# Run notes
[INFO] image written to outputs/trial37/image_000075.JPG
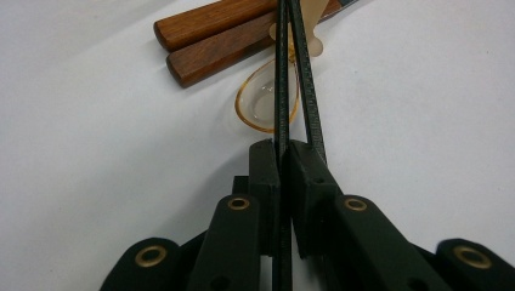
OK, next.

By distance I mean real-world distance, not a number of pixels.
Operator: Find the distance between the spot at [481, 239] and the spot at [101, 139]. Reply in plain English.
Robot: A string stretched from the spot at [481, 239] to the spot at [101, 139] would measure 0.170 m.
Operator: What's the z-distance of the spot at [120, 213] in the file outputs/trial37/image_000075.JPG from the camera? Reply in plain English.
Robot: Relative to the camera, the spot at [120, 213] in the file outputs/trial37/image_000075.JPG sits at a depth of 0.106 m.
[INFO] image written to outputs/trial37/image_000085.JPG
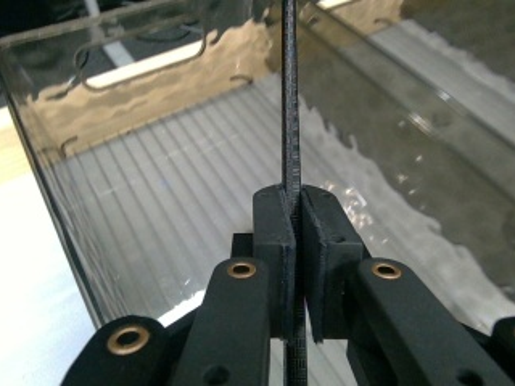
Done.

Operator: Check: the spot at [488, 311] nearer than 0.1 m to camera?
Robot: no
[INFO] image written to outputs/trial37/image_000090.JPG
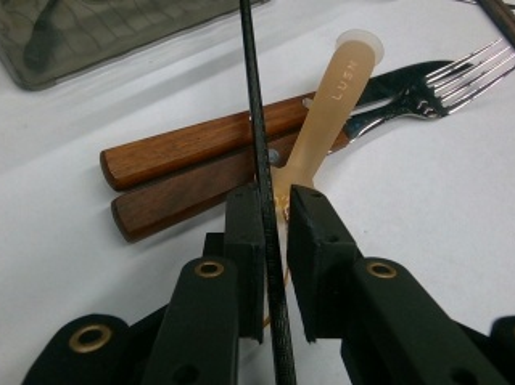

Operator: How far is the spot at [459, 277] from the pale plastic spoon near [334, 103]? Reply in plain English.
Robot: From the spot at [459, 277] to the pale plastic spoon near [334, 103] it is 0.083 m.
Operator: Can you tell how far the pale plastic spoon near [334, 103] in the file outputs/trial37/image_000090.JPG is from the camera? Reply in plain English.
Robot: The distance between the lens and the pale plastic spoon near [334, 103] in the file outputs/trial37/image_000090.JPG is 0.126 m.
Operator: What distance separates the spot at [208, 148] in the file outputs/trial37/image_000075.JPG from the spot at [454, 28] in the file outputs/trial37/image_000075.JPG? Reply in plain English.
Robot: The distance of the spot at [208, 148] in the file outputs/trial37/image_000075.JPG from the spot at [454, 28] in the file outputs/trial37/image_000075.JPG is about 0.160 m.
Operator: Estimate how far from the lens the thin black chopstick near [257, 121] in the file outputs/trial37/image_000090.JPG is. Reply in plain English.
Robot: The camera sees the thin black chopstick near [257, 121] in the file outputs/trial37/image_000090.JPG at a depth of 0.134 m.
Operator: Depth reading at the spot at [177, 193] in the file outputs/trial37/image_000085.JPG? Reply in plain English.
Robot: The distance between the camera and the spot at [177, 193] in the file outputs/trial37/image_000085.JPG comes out to 0.217 m.
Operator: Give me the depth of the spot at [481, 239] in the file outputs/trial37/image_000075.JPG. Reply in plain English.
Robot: As far as I can tell, the spot at [481, 239] in the file outputs/trial37/image_000075.JPG is 0.110 m from the camera.
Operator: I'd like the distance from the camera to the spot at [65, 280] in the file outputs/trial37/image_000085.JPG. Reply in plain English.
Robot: The depth of the spot at [65, 280] in the file outputs/trial37/image_000085.JPG is 0.185 m.
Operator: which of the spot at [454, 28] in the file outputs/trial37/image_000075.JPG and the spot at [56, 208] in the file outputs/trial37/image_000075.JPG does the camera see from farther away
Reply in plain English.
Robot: Of the two, the spot at [454, 28] in the file outputs/trial37/image_000075.JPG and the spot at [56, 208] in the file outputs/trial37/image_000075.JPG, the farther is the spot at [454, 28] in the file outputs/trial37/image_000075.JPG.
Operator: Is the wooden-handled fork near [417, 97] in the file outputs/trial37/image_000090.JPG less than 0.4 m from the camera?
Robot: yes
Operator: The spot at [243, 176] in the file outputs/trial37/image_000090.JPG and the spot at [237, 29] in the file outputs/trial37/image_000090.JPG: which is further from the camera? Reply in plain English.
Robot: As for the spot at [243, 176] in the file outputs/trial37/image_000090.JPG and the spot at [237, 29] in the file outputs/trial37/image_000090.JPG, the farther away is the spot at [237, 29] in the file outputs/trial37/image_000090.JPG.
